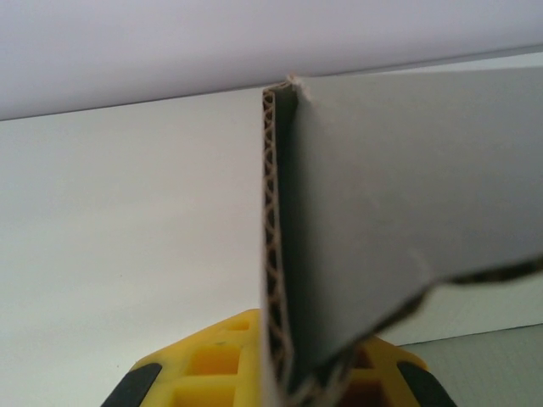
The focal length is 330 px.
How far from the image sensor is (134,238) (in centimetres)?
34.3

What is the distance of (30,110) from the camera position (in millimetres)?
409

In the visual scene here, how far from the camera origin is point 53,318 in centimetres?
30.6

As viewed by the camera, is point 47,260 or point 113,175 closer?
point 47,260

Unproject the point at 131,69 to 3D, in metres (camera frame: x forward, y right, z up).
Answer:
(0.392, -0.163, 0.159)

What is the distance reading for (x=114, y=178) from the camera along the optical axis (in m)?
0.37

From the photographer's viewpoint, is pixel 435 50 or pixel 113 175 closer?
pixel 113 175

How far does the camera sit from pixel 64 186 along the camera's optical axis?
0.36 metres

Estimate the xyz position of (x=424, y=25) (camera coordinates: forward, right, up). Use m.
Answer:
(0.432, 0.204, 0.233)

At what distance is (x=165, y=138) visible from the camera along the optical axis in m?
0.40

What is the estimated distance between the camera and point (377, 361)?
63 mm

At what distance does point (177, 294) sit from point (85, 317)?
3.40 inches

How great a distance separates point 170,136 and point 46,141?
0.14 meters

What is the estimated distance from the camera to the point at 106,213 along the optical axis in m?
0.35

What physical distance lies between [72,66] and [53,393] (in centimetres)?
33.1

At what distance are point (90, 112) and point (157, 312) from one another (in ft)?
0.85

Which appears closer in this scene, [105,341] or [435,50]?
[105,341]
